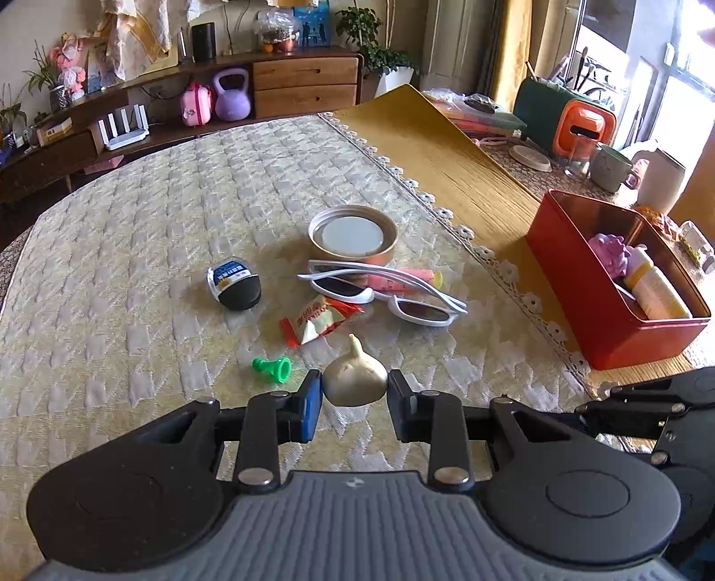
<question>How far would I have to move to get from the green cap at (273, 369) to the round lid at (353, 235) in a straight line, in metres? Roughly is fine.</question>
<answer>Approximately 0.14 m</answer>
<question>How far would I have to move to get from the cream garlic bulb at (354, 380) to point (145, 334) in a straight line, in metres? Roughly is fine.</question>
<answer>Approximately 0.19 m</answer>
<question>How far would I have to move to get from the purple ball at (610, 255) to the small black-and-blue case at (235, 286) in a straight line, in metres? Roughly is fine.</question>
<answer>Approximately 0.35 m</answer>
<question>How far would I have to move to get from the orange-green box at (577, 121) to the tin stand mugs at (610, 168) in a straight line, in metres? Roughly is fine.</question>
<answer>Approximately 0.11 m</answer>
